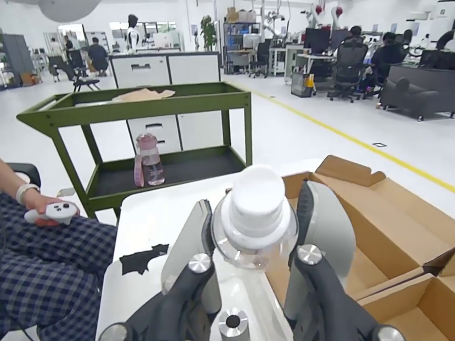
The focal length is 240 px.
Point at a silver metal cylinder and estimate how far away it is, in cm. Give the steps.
Pixel: (234, 321)
Opposite edges: (219, 332), (249, 329)
Apparent size = √((249 − 219)² + (332 − 329)²) = 30 px
Real size ≈ 3.6 cm
Distance from the camera = focal length × real size / apparent size = 240 × 3.6 / 30 = 28.8 cm
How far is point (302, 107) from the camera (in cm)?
398.1
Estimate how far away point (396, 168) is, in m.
2.103
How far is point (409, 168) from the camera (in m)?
2.086
